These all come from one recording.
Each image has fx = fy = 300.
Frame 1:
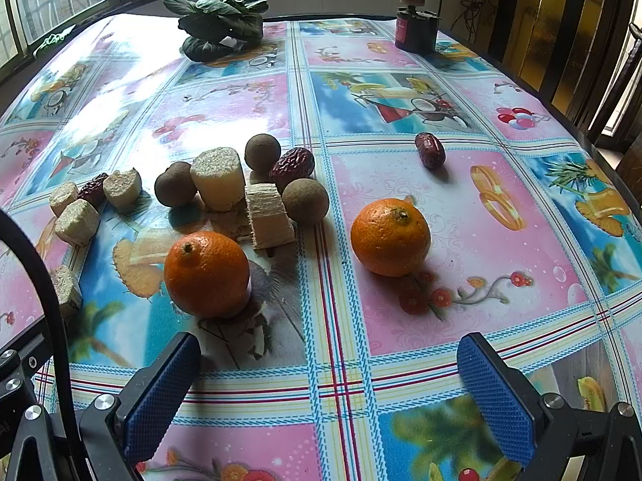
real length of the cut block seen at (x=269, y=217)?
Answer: 2.8 cm
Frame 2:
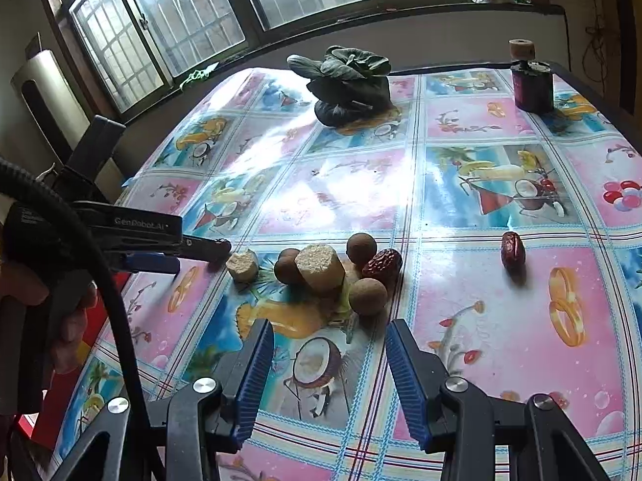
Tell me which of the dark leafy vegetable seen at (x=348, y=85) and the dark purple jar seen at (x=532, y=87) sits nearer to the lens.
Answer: the dark purple jar
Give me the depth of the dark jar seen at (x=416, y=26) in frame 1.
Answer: 29.9 cm
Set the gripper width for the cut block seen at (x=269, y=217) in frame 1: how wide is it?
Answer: 1.6 cm
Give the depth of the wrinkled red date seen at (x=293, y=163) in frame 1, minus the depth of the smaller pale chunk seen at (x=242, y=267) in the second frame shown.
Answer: -8.1 cm
